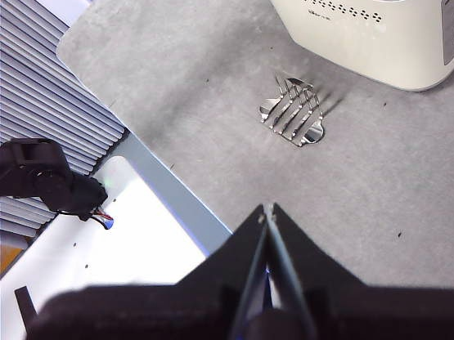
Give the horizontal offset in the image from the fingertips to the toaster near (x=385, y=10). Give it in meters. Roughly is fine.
0.11 m to the right
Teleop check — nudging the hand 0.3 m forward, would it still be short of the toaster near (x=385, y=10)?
Nope
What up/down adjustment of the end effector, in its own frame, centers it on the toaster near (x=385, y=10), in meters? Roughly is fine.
0.06 m up
